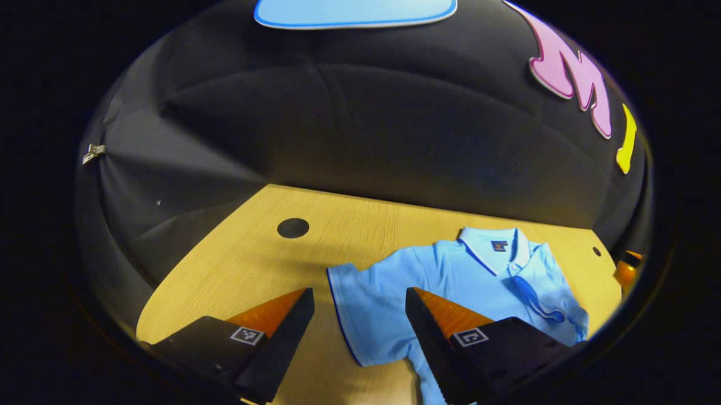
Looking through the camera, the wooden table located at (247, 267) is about 20 centimetres away.
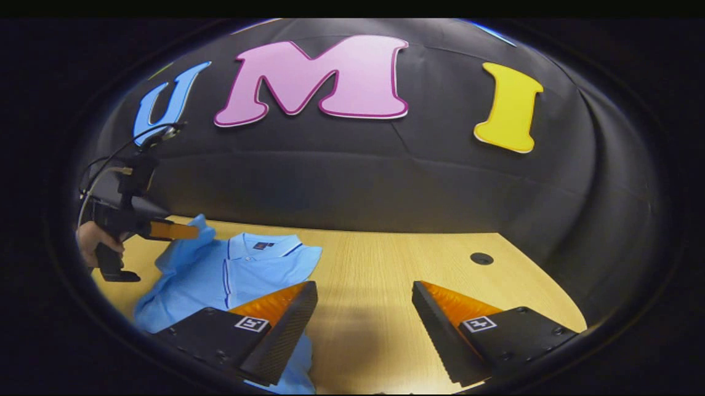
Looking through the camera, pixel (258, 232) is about 44 centimetres away.
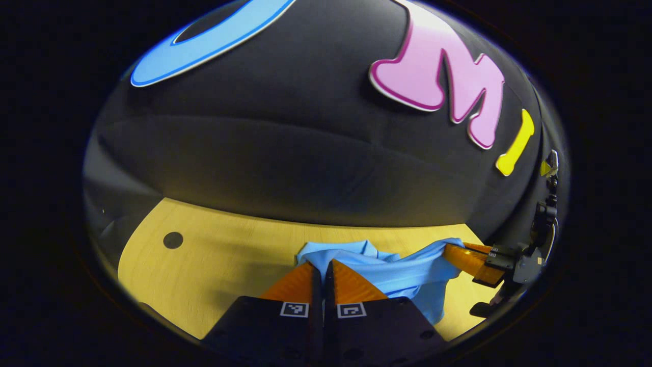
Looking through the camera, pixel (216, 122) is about 14 centimetres away.
